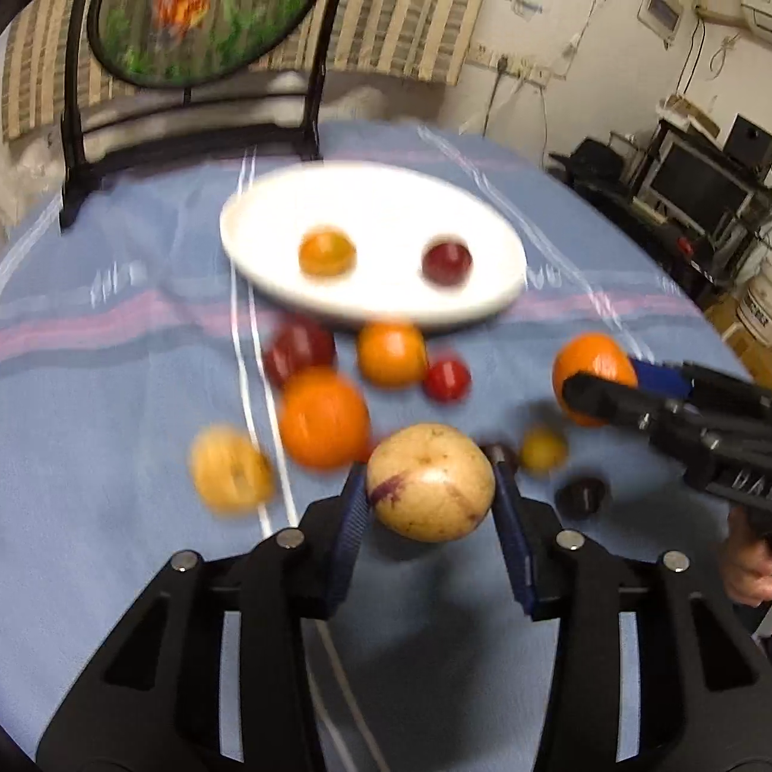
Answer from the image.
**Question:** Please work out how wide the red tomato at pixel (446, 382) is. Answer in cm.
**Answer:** 2.7

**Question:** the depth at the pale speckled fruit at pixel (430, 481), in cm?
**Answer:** 10.1

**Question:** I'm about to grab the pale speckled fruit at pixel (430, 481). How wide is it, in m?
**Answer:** 0.038

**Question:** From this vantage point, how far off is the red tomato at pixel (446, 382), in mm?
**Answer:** 204

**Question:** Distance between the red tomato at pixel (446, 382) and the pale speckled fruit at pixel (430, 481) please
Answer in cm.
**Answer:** 10.7

